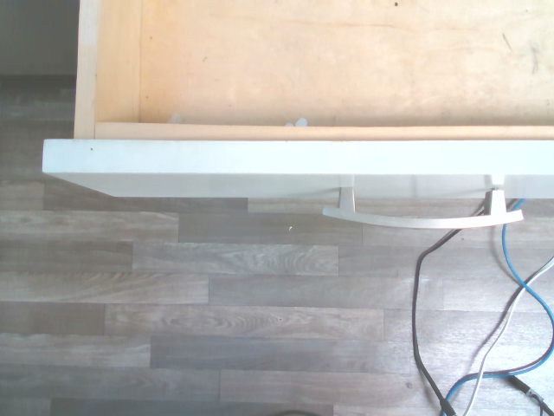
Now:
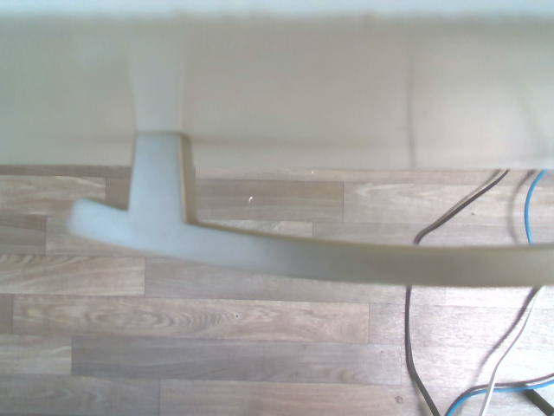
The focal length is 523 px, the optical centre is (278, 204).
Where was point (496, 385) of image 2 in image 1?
[485, 373]
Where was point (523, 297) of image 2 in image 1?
[504, 303]
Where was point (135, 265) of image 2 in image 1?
[201, 280]
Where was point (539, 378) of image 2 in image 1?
[519, 367]
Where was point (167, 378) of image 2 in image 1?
[226, 369]
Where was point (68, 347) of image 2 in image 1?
[148, 345]
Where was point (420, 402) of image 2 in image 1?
[426, 387]
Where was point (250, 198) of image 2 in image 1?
[290, 228]
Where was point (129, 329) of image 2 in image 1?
[196, 330]
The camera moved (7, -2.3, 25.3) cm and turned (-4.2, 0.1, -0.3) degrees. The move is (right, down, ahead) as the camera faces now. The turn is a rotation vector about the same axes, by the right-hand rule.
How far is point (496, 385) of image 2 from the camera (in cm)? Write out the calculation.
Match in image 1: (485, 373)
Lens distortion: small
With the camera's turn undone = (485, 373) rotated by (4.2, -0.1, 0.3) degrees = (479, 333)
Shift in y = 333 - 385 = -52 px
Pixels from centre = 333 - 204 = 129 px
Depth = (focal length * move down - pixels from centre * move ahead) / shift = (523 * (-2.3) - 129 * 25.3) / (-52) = (-1202.9 - 3263.7) / (-52) = -4466.6 / (-52) = 85.9 cm
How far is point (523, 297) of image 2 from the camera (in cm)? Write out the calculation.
Match in image 1: (504, 303)
Lens distortion: small
With the camera's turn undone = (504, 303) rotated by (4.2, -0.1, 0.3) degrees = (500, 265)
Shift in y = 265 - 297 = -32 px
Pixels from centre = 265 - 204 = 61 px
Depth = (focal length * move down - pixels from centre * move ahead) / shift = (523 * (-2.3) - 61 * 25.3) / (-32) = (-1202.9 - 1543.3) / (-32) = -2746.2 / (-32) = 85.8 cm
